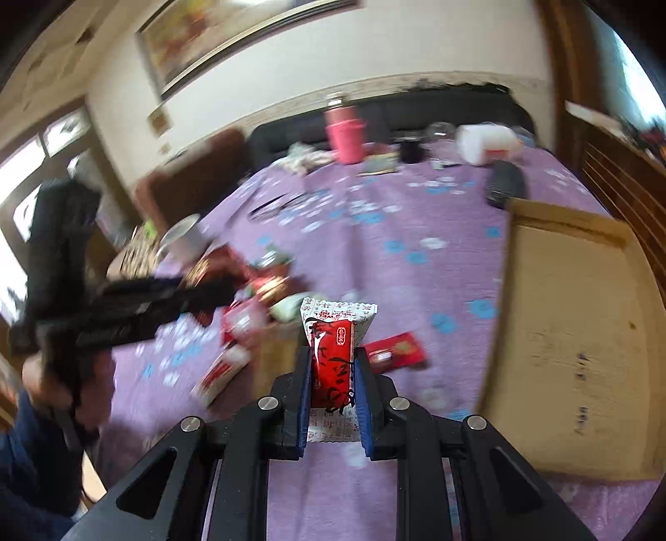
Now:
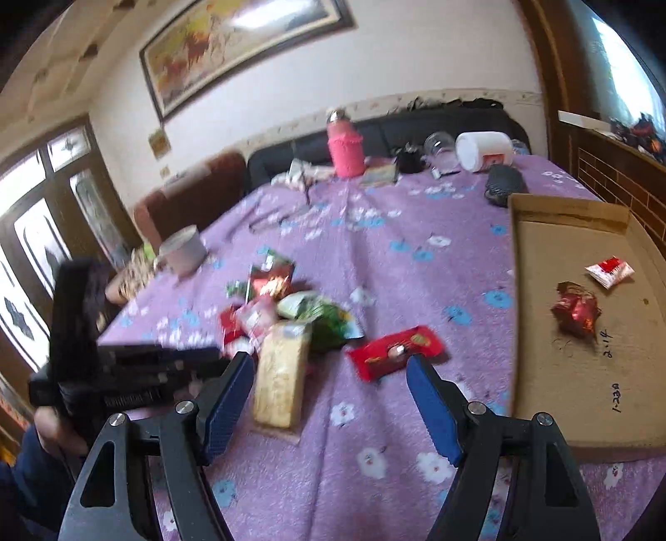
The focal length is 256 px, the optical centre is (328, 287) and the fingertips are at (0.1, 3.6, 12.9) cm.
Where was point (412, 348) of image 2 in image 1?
[395, 354]
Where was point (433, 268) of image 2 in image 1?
[425, 272]
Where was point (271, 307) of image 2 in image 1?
[264, 309]
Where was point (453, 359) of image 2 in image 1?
[433, 366]
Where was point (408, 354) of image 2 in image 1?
[392, 360]
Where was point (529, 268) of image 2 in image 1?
[519, 277]
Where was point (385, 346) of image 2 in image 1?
[372, 352]
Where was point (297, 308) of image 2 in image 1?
[291, 312]
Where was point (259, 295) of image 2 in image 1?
[256, 295]
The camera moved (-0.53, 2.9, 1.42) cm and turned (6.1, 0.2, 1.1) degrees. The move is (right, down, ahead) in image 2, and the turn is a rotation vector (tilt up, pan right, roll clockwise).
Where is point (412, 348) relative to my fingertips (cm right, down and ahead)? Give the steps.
Match in image 1: (395, 354)
Lens distortion: small
Without the rotation = (395, 354) rotated by (-6.1, -0.2, -1.1) degrees = (398, 383)
Shift in y = 383 - 348 = 35 px
Pixels from centre = 383 - 287 = 96 px
Depth = (focal length * move down - pixels from centre * move ahead) / shift = (256 * 2.9 - 96 * 1.42) / 35 = (742.4 - 136.32) / 35 = 606.08 / 35 = 17.3 cm
Right of the camera: about 6.0 cm
Down from the camera: about 4.4 cm
From the fingertips = (right, down, depth) - fingertips = (6.0, 4.4, 17.3) - (0.1, 3.6, 12.9) = (5.9, 0.8, 4.4) cm
Between the fingers? no
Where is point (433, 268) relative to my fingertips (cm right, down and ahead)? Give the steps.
Match in image 1: (425, 272)
Lens distortion: small
Without the rotation = (425, 272) rotated by (-6.1, -0.2, -1.1) degrees = (424, 297)
Shift in y = 297 - 268 = 29 px
Pixels from centre = 297 - 287 = 10 px
Depth = (focal length * move down - pixels from centre * move ahead) / shift = (256 * 2.9 - 10 * 1.42) / 29 = (742.4 - 14.2) / 29 = 728.2 / 29 = 25.1 cm
Right of the camera: about 10.9 cm
Down from the camera: about -2.0 cm
From the fingertips = (right, down, depth) - fingertips = (10.9, -2.0, 25.1) - (0.1, 3.6, 12.9) = (10.8, -5.6, 12.2) cm
Between the fingers? no
